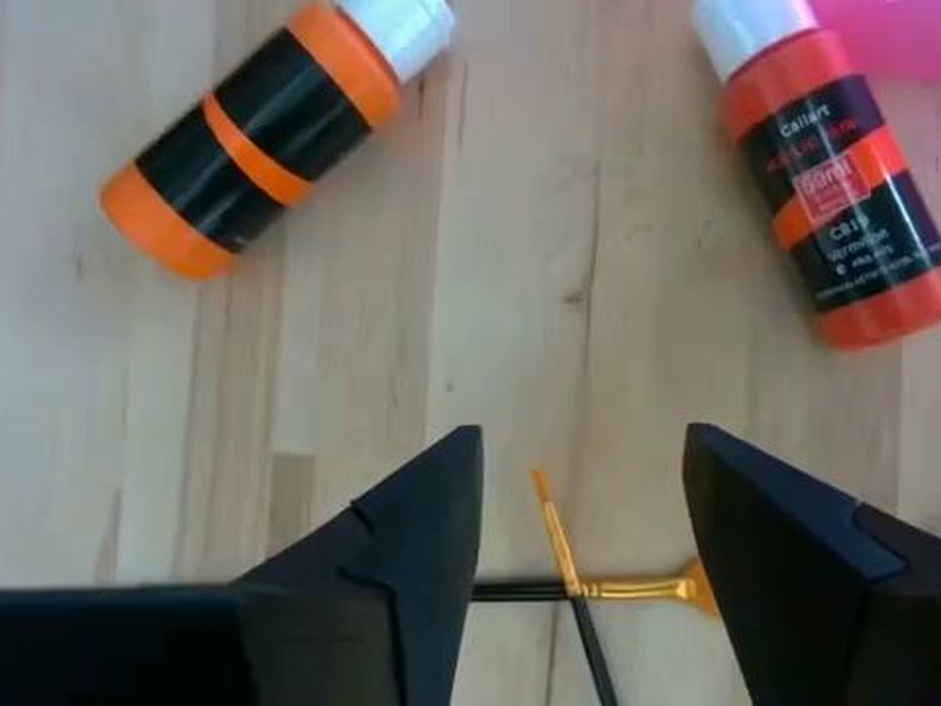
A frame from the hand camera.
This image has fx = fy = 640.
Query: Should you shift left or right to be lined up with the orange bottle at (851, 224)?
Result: Right
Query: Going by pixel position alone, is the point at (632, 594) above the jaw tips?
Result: No
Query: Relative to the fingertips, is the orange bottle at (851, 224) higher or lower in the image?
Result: Higher
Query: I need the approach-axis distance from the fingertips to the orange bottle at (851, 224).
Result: 5.5 centimeters
